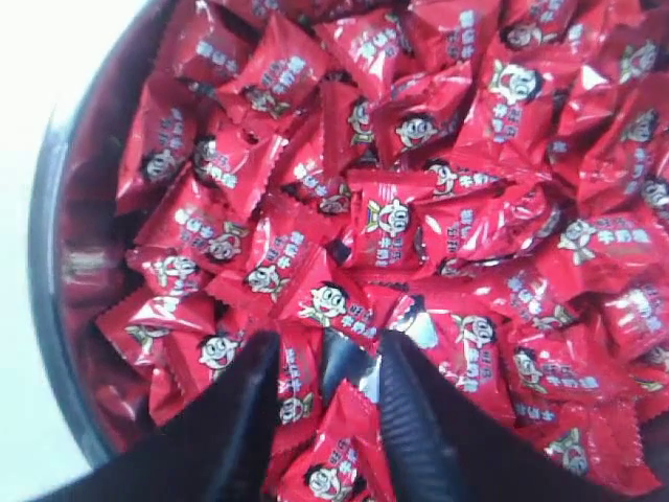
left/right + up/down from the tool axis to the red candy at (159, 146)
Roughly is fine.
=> 53 millimeters to the left / 39 millimeters up.
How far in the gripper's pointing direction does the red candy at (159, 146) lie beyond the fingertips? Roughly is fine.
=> About 60 millimeters.
